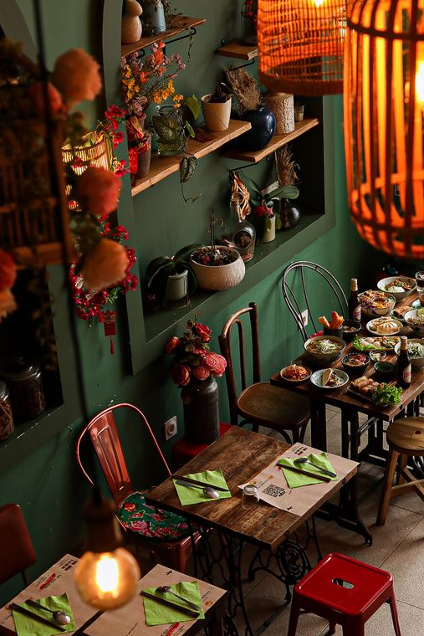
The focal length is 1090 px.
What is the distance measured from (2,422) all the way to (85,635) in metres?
1.19

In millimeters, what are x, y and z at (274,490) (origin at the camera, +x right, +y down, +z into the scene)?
(301, 829, 5217)

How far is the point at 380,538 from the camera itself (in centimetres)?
622

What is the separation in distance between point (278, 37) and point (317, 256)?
452 cm

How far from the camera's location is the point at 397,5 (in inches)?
88.4

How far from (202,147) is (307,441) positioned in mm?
2173

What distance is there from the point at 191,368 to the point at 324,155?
2005 millimetres

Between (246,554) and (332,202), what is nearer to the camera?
(246,554)

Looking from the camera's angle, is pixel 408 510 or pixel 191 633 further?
pixel 408 510

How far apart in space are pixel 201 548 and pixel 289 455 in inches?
38.7

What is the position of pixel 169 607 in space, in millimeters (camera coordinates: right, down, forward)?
(-176, 1193, 4484)

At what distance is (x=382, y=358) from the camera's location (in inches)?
247

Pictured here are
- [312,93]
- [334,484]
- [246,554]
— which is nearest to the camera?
[312,93]

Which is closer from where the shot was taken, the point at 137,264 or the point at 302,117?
the point at 137,264

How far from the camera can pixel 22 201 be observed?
2553 millimetres

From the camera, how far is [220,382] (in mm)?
6931

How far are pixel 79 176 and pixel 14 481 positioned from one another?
3.00 metres

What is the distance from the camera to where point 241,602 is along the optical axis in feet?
17.5

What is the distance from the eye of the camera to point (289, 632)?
517 centimetres

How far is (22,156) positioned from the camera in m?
2.51

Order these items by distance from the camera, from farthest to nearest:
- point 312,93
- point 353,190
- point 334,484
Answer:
point 334,484
point 312,93
point 353,190

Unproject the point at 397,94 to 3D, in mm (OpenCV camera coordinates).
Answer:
(379, -456, 2217)

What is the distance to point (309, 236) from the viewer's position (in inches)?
289
